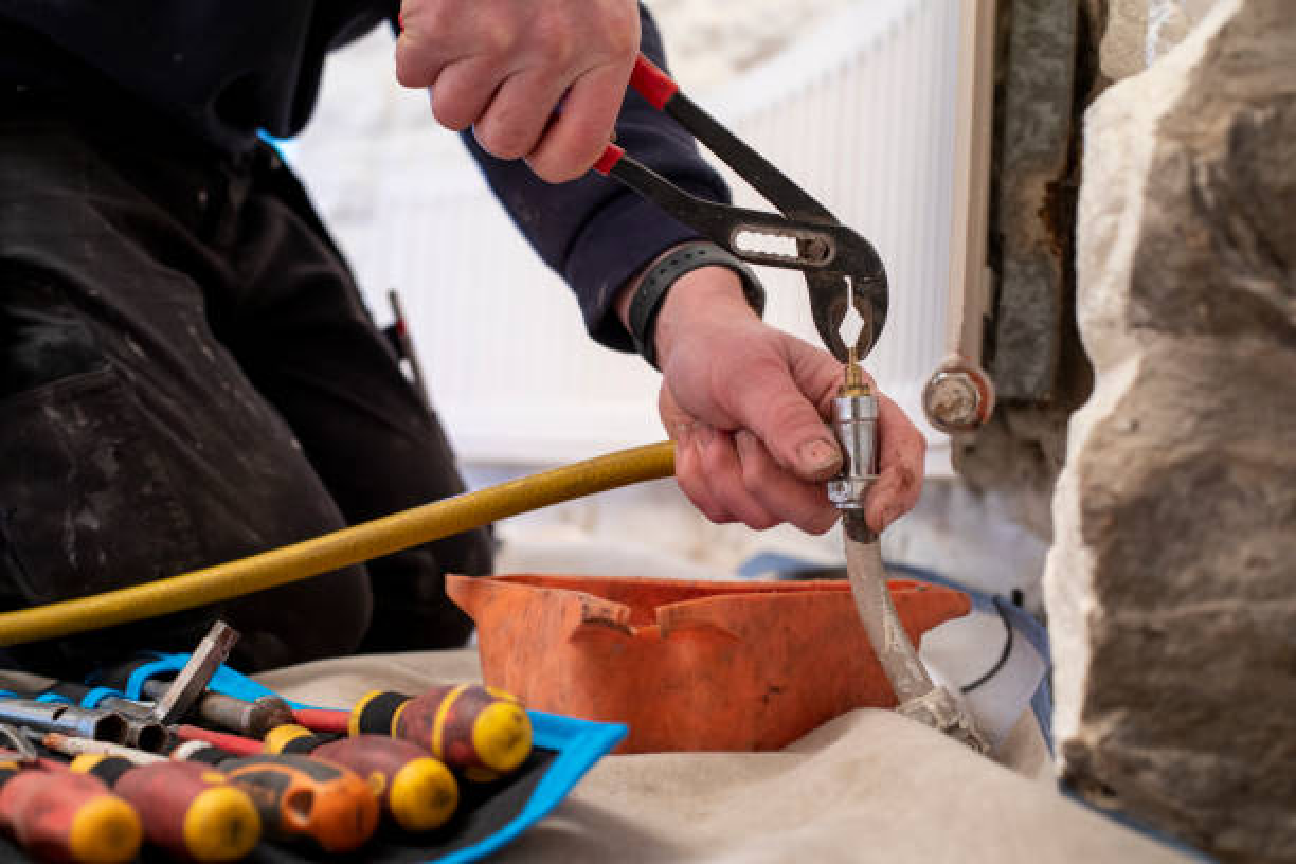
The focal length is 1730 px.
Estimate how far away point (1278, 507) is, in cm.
78.8
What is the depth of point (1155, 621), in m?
0.791
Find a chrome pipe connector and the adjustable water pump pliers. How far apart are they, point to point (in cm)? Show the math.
Chrome pipe connector: pixel (854, 450), depth: about 95.3 cm
Adjustable water pump pliers: pixel (733, 225), depth: about 98.6 cm
Difference in the image plane: about 14.3 cm
Depth difference = 98.6 - 95.3 = 3.3 cm
Total distance = sqrt(difference in the image plane^2 + depth difference^2) = sqrt(14.3^2 + 3.3^2) = 14.7 cm
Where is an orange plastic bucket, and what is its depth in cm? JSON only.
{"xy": [689, 651], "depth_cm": 99.3}
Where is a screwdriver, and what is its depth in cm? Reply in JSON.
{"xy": [276, 790], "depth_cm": 79.0}
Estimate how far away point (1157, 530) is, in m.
0.790
